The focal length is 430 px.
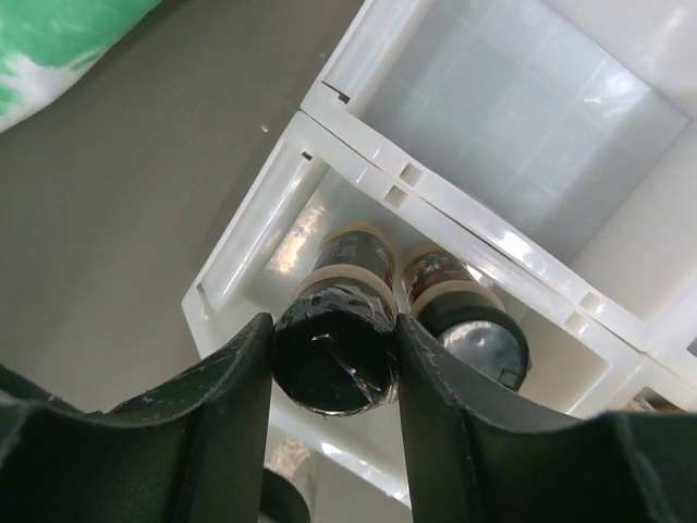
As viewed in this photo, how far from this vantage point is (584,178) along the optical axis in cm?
23.1

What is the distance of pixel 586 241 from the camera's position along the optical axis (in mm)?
239

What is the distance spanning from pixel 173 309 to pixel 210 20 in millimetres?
165

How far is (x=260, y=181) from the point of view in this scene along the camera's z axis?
205 mm

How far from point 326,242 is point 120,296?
5.66 inches

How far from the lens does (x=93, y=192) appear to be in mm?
245

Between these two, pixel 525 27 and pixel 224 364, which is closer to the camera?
pixel 224 364

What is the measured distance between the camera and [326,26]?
8.59 inches

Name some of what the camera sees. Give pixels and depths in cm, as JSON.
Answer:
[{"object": "dark jar", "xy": [332, 357], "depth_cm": 12.8}]

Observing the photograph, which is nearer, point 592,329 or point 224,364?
point 224,364

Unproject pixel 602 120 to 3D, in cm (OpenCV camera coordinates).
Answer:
(13.4, -7.6, 22.2)

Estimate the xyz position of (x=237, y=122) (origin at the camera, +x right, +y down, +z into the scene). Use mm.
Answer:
(-60, -78, 232)

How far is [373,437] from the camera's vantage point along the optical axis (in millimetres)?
210

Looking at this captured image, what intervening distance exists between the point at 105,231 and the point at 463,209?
0.208 m

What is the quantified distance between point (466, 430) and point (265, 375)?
6.6 centimetres

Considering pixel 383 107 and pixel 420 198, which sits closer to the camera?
pixel 420 198

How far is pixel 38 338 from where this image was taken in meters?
0.272

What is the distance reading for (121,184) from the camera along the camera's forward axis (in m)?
0.244
